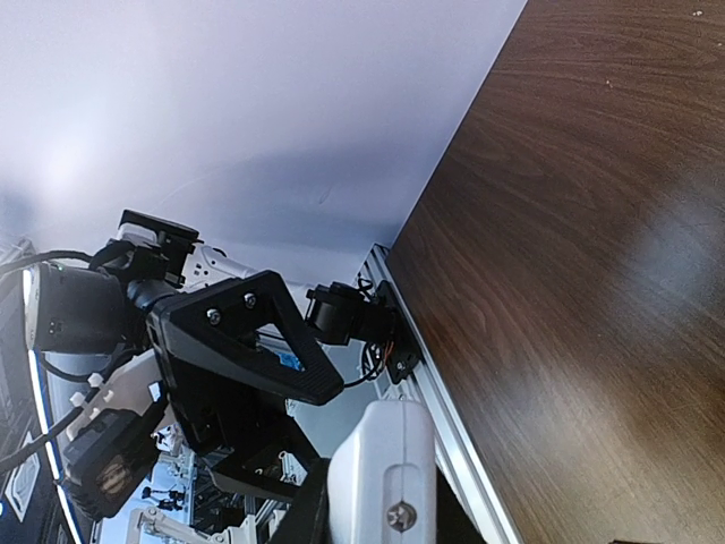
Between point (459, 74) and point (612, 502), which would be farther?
point (459, 74)

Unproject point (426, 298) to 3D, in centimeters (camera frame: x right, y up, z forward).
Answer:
(8.7, -4.3, 56.7)

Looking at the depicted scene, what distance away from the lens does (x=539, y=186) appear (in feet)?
1.359

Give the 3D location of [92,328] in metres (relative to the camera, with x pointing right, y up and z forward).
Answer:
(-0.166, -0.035, 0.189)

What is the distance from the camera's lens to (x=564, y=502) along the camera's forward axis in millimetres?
261

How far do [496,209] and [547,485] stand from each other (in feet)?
1.097

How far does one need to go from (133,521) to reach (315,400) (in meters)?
1.022

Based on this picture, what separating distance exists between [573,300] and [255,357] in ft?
0.992

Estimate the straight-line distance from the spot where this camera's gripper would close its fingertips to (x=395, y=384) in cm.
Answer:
48.4

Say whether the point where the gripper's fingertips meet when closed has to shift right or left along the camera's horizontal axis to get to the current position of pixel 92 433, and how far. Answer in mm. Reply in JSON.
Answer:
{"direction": "left", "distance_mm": 127}

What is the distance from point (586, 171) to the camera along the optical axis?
35.4cm

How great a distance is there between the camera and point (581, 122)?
37.3cm

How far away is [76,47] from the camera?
1.488ft

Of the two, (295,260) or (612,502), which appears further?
(295,260)

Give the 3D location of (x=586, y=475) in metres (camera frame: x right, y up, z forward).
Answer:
(0.183, -0.172, 0.255)

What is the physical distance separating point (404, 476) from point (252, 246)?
0.709m

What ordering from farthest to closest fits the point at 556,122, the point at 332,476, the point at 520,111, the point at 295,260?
the point at 295,260
the point at 520,111
the point at 556,122
the point at 332,476

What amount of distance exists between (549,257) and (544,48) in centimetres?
33.3

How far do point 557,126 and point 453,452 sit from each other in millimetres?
409

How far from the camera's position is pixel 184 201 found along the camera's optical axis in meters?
0.648

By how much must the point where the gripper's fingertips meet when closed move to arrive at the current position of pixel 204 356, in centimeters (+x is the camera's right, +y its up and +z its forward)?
(-7.0, 1.8, 5.7)

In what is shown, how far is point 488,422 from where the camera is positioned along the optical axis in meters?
0.379

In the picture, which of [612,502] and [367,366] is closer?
[612,502]

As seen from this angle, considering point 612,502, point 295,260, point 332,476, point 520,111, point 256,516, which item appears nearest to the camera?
point 332,476

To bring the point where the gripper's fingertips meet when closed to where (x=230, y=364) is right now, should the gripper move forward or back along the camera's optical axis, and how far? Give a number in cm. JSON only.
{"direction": "forward", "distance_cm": 5.4}

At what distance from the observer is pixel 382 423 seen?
68 millimetres

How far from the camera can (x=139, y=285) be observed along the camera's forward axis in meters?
0.248
